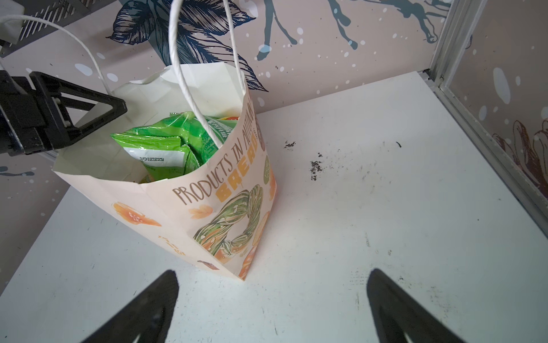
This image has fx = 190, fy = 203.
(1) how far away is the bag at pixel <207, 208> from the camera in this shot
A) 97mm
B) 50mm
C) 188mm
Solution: C) 188mm
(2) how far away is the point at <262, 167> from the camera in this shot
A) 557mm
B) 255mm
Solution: B) 255mm
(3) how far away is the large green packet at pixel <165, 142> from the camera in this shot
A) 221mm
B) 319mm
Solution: A) 221mm
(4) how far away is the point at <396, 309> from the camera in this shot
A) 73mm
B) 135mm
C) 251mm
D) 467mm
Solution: A) 73mm
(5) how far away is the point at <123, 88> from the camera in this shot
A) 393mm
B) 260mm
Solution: B) 260mm
